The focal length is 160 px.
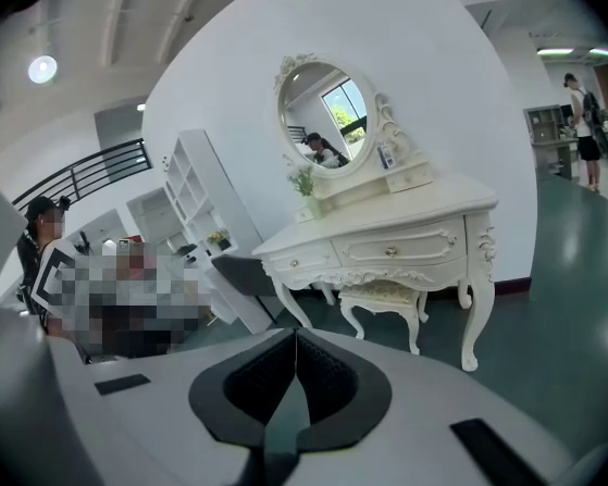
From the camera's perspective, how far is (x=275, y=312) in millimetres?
1509

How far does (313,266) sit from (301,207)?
390mm

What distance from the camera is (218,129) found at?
110.8 cm

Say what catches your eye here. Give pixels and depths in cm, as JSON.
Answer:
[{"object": "stool", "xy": [385, 293], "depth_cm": 63.4}]

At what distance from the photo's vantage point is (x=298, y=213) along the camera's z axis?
950 mm

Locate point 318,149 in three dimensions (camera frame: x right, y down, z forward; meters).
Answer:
(0.078, -0.517, 0.837)

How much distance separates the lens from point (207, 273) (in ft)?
3.76

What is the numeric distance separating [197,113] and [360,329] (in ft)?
7.08

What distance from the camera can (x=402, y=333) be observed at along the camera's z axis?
80.8cm

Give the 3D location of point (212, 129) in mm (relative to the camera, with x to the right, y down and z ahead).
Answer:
(-778, -971, 1138)

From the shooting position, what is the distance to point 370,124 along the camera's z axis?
2.037 feet

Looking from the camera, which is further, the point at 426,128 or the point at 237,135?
the point at 237,135

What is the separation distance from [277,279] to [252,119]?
3.456ft

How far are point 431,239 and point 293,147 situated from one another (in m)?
0.85

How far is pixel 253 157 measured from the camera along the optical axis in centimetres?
107.0

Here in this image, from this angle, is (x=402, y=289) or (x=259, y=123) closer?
(x=402, y=289)

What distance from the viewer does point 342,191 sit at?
80.9cm

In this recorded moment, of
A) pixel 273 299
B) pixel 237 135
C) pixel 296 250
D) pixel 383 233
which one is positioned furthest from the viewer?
pixel 273 299
